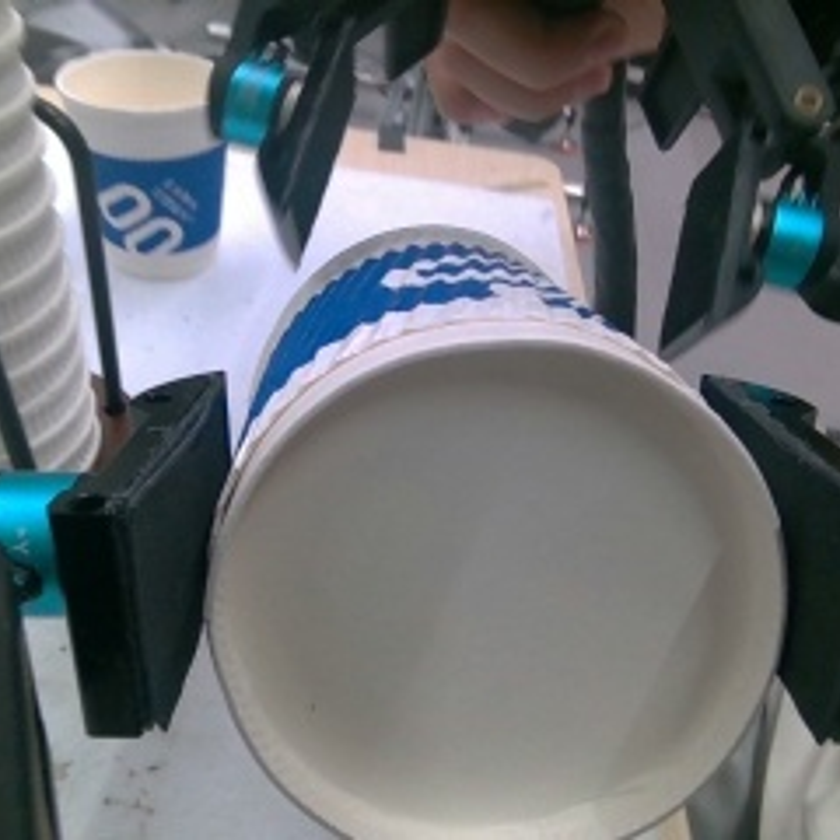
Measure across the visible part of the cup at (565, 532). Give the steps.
Actual size ≈ 5.7 cm
Endpoints: (215, 532), (778, 532)
Size in the image = 778 - 215 = 563 px
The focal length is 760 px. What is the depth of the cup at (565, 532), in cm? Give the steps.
Distance from the camera = focal length · actual size / size in the image = 760 · 5.7 / 563 = 7.7 cm
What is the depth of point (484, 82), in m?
0.20
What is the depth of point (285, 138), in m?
0.14
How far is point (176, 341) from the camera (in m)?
0.36
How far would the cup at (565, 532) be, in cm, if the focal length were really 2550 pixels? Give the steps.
Distance from the camera = focal length · actual size / size in the image = 2550 · 5.7 / 563 = 25.8 cm
